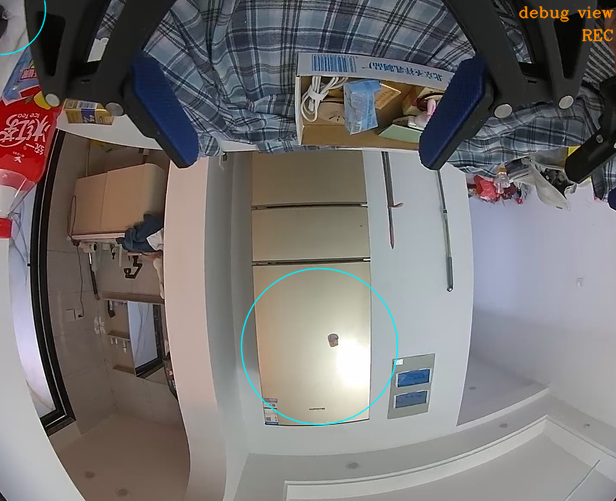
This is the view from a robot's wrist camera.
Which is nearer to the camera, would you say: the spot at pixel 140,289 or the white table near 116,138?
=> The white table near 116,138
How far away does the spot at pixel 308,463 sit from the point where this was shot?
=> 152 cm
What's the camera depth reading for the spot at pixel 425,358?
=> 164 cm
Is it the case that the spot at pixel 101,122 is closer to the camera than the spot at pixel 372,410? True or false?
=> True
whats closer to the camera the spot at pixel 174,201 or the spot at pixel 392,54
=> The spot at pixel 392,54
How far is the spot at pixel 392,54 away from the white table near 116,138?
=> 49 cm
